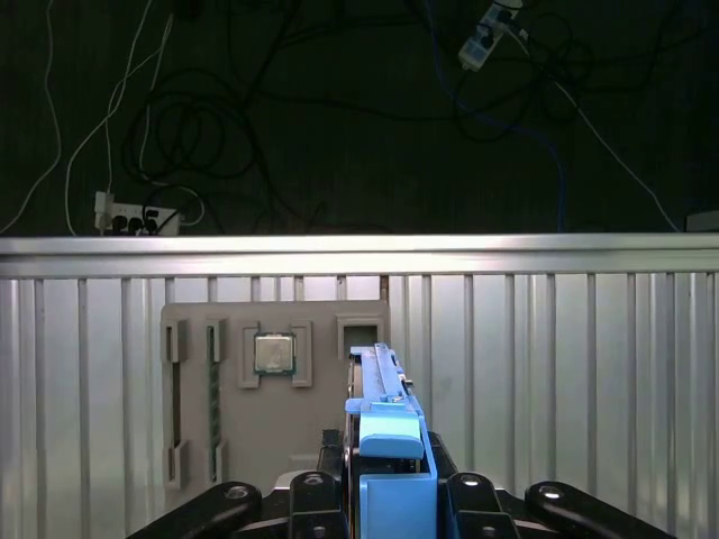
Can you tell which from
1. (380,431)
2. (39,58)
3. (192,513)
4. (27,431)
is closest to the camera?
(192,513)

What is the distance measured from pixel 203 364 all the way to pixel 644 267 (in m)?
0.42

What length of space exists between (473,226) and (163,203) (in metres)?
0.86

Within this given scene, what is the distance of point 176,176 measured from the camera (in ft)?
4.00

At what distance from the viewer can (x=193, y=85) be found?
1218 millimetres

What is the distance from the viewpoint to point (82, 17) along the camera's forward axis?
1.21 m

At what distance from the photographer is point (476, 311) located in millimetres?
419

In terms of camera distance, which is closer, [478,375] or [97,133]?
[478,375]

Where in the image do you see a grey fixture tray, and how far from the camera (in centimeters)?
(270,426), 40.2 centimeters

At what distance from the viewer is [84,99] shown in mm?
1216

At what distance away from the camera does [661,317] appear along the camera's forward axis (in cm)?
42.6

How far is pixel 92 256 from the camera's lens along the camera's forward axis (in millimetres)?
406

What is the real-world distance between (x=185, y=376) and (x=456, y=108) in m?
1.10

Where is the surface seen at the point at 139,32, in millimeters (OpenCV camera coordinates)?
(-607, -673, 1215)

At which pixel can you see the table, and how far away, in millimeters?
(563, 372), 423 millimeters

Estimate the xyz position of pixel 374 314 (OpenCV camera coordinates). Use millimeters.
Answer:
(14, 36, 400)

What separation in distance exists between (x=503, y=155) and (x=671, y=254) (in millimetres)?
895

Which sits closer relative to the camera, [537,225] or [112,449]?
[112,449]

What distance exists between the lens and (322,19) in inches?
48.00
